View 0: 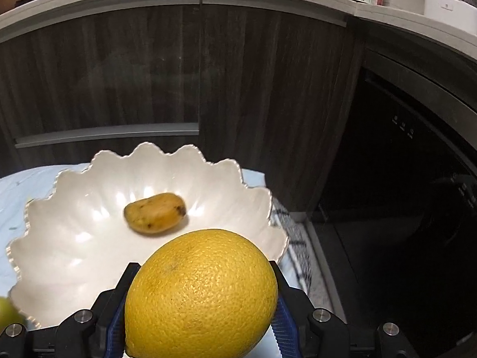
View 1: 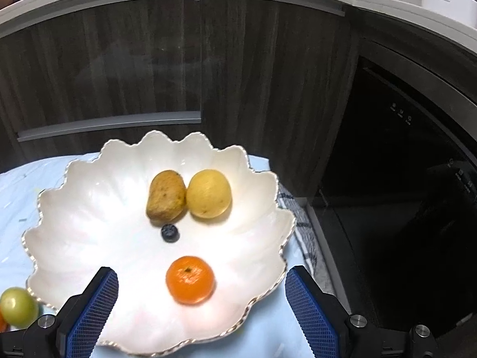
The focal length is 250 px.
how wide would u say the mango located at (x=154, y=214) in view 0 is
45 mm

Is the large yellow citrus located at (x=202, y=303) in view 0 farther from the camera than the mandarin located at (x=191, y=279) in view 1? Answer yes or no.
no

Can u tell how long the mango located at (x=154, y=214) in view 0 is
72 mm

